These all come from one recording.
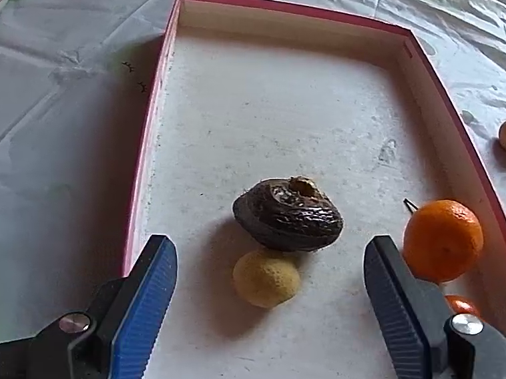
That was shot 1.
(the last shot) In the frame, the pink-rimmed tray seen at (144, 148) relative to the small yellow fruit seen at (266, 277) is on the left.
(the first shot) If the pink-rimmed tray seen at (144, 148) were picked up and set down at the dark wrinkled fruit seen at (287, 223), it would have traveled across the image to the right.
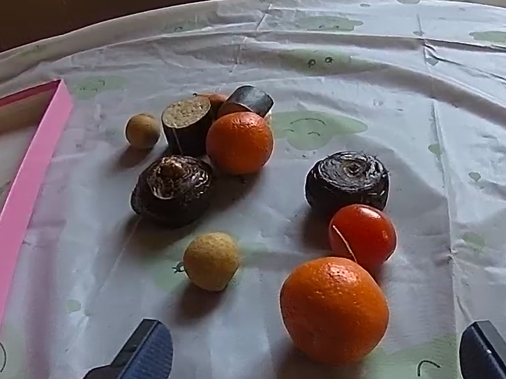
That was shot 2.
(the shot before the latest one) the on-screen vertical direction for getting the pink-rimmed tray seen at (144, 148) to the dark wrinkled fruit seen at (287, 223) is down
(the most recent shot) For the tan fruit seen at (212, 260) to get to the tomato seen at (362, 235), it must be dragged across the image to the right.
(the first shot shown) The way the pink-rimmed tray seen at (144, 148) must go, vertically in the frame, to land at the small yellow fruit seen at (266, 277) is down.
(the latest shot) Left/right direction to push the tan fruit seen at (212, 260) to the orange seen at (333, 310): right.
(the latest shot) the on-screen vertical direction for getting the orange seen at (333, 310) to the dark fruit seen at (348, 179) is up
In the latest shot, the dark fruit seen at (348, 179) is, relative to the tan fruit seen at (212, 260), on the right.
